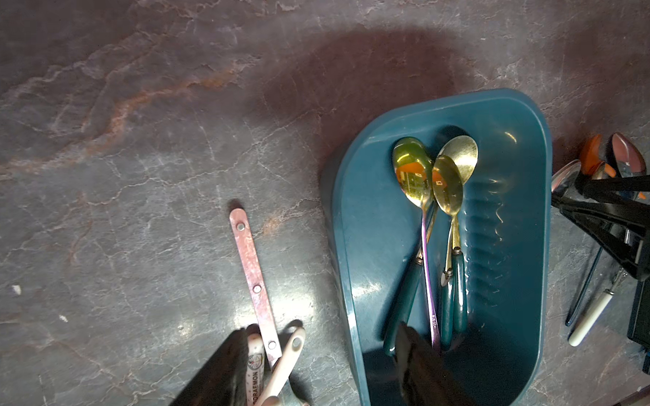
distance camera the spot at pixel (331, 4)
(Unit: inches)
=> Depth: 6.8in.
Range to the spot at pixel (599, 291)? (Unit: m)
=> Roughly 0.340m from the viewpoint.
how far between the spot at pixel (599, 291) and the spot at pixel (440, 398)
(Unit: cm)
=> That's roughly 45.2cm.
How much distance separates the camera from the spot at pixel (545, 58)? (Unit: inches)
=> Looks like 9.4in.
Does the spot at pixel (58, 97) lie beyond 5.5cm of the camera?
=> Yes.
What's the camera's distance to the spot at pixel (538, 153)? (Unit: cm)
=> That's 17.4cm.
